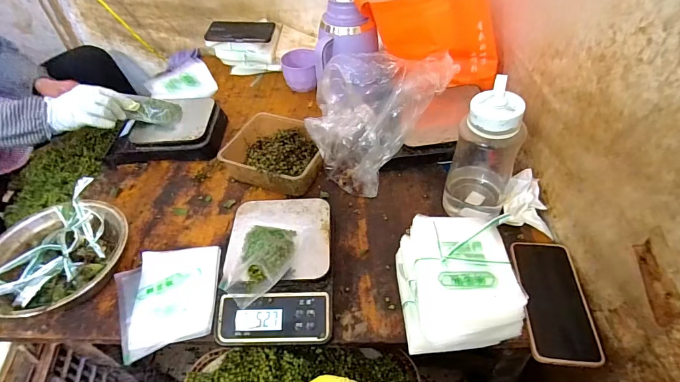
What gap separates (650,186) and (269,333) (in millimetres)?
462

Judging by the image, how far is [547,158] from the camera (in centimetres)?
59.4

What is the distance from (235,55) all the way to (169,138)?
316 millimetres

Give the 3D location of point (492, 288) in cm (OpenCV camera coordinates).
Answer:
(17.7, 11.3, 43.4)

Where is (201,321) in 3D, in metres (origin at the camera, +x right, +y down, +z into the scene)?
(-0.184, 0.175, 0.500)

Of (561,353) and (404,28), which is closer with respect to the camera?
(561,353)

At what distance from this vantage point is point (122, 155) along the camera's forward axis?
0.739 m

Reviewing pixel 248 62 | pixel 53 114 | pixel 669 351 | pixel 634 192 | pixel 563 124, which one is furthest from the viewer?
pixel 248 62

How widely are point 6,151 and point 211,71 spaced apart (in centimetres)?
53.3

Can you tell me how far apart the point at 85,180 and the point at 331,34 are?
0.512 meters

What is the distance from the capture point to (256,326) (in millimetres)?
485

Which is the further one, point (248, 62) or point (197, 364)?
point (248, 62)

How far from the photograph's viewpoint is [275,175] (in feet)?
2.008

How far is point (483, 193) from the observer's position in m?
0.611

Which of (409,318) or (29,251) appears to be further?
(29,251)

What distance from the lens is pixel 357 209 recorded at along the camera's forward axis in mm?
632

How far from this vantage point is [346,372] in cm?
50.7

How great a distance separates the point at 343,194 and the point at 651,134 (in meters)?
0.421

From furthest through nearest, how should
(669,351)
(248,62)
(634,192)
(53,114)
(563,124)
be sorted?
(248,62) > (53,114) > (563,124) > (634,192) > (669,351)

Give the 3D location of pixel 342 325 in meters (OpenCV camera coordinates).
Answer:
(0.004, 0.179, 0.497)

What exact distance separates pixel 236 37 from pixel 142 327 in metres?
0.690

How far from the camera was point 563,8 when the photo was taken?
528 millimetres

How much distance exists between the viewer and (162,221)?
0.641 metres
